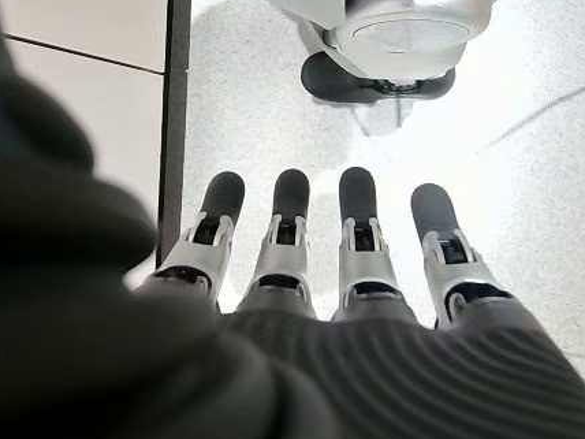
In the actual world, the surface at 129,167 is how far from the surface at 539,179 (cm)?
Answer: approx 46cm
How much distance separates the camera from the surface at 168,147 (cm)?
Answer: 51cm, roughly.
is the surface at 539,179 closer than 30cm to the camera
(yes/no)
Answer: no
